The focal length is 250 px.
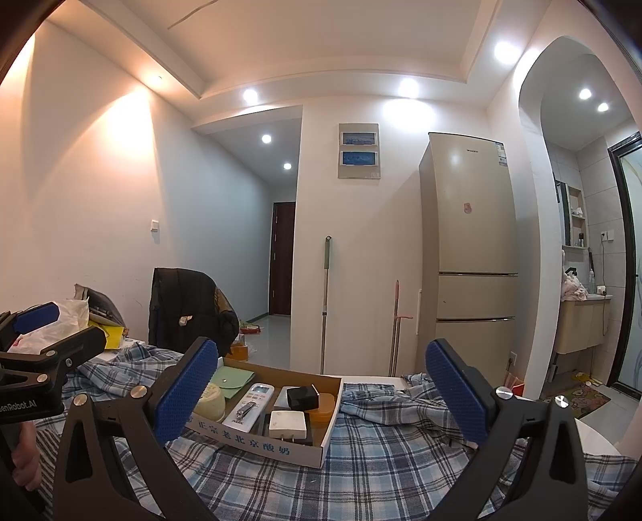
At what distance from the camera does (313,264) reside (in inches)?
70.78

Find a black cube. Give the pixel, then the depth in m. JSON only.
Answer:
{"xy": [303, 396], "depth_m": 0.309}

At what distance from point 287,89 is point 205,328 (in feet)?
6.592

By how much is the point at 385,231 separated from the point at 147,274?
198.9 cm

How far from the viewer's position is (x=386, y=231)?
5.585ft

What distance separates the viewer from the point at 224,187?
2965mm

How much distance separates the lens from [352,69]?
56.99 inches

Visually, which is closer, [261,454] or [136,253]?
[261,454]

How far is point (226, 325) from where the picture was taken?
4.823 feet

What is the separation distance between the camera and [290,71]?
1533 mm

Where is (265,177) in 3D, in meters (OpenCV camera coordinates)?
(-0.952, -1.570, 4.040)

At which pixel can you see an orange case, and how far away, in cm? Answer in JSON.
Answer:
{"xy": [323, 404], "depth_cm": 33.3}

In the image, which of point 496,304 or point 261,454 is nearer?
point 261,454

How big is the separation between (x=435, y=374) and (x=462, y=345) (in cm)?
132.0

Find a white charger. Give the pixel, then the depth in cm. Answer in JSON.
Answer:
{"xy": [286, 423], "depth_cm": 26.2}

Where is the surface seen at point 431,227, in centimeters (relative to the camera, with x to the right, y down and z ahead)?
(66.1, -23.6, 134.6)

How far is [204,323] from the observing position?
4.631 feet

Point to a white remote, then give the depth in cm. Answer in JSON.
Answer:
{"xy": [248, 404], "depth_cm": 31.3}

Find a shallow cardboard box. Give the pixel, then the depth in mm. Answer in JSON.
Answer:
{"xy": [256, 441], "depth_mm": 224}

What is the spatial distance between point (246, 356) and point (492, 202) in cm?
242.6

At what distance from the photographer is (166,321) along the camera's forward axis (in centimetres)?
136.5

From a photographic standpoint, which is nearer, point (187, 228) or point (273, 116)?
point (273, 116)
